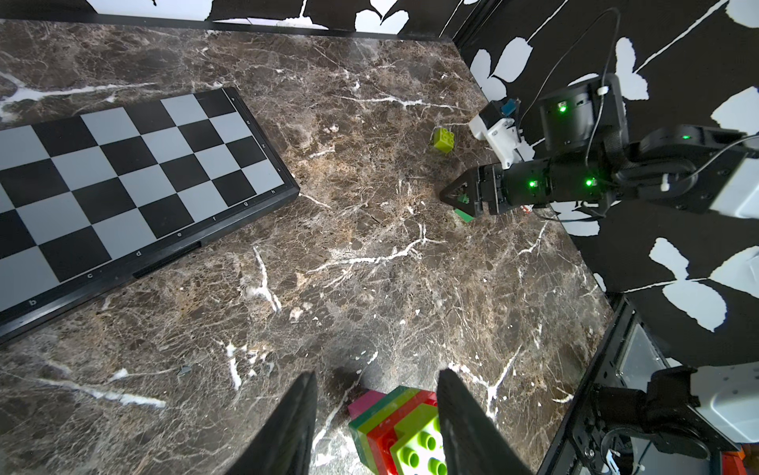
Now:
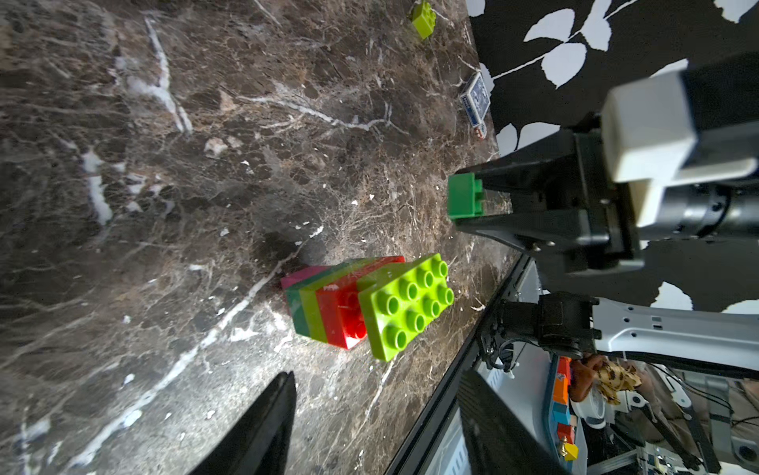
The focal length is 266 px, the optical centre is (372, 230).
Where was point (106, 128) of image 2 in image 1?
[237, 325]
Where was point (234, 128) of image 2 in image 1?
[306, 296]
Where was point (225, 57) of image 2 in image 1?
[297, 249]
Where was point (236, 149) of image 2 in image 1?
[308, 310]
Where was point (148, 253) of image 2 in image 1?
[261, 404]
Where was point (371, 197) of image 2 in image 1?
[417, 312]
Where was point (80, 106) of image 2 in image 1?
[224, 317]
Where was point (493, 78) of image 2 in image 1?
[532, 146]
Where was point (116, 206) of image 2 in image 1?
[243, 375]
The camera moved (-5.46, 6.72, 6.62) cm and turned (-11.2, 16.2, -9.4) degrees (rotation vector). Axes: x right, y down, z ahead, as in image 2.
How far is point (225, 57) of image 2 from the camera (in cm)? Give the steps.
Match in image 1: (297, 249)
Lens distortion: small, but non-square pixels can throw off triangulation
Estimated depth ≈ 20.8 cm
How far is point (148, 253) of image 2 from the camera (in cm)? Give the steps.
Match in image 1: (261, 404)
Lens distortion: small, but non-square pixels can throw off triangulation
Estimated depth ≈ 16.4 cm
